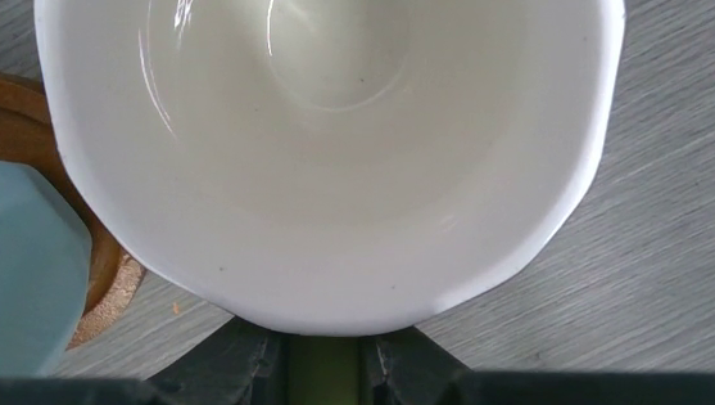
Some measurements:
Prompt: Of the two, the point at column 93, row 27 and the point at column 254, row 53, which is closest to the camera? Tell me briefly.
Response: That would be the point at column 93, row 27.

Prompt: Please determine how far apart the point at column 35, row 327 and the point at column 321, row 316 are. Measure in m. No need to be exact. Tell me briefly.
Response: 0.09 metres

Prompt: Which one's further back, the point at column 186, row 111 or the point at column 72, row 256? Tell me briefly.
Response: The point at column 72, row 256 is more distant.

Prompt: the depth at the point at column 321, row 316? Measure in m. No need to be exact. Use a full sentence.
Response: The camera is 0.09 metres from the point at column 321, row 316.

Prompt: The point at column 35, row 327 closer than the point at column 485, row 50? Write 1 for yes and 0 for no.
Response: 0

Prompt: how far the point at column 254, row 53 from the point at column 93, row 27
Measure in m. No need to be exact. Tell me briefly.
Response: approx 0.07 metres

